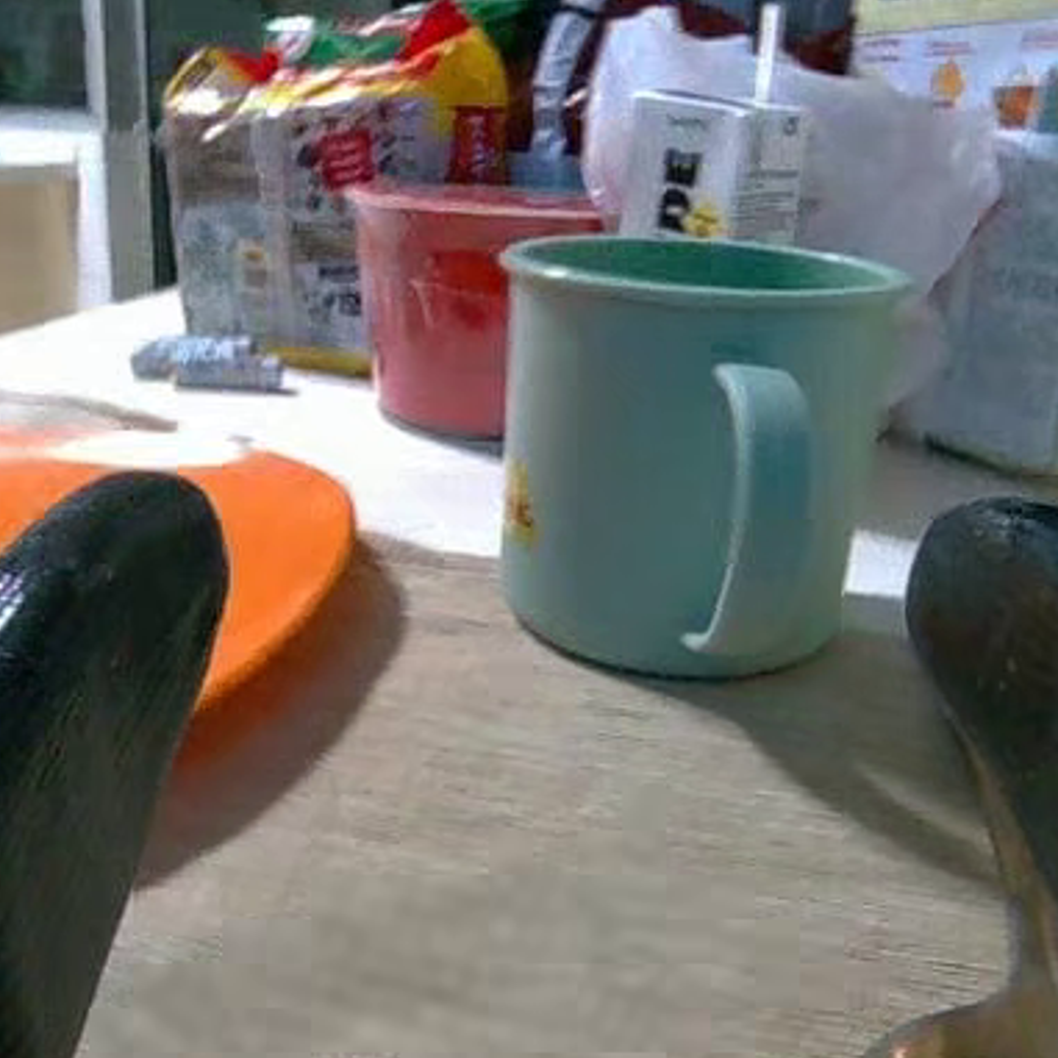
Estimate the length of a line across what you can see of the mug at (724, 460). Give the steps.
True size ≈ 7.4 cm
Edges: (505, 443), (865, 472)
Size in pixels = √((865 − 505)² + (472 − 443)²) = 361 px
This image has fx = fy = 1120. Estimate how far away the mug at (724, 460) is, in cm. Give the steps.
Distance = focal length × true size / size in pixels = 1120 × 7.4 / 361 = 23.0 cm
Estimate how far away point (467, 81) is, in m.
0.486
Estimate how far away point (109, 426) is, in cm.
38.0
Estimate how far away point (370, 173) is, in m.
0.468
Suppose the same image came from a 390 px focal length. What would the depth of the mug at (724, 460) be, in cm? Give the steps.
Distance = focal length × true size / size in pixels = 390 × 7.4 / 361 = 8.0 cm
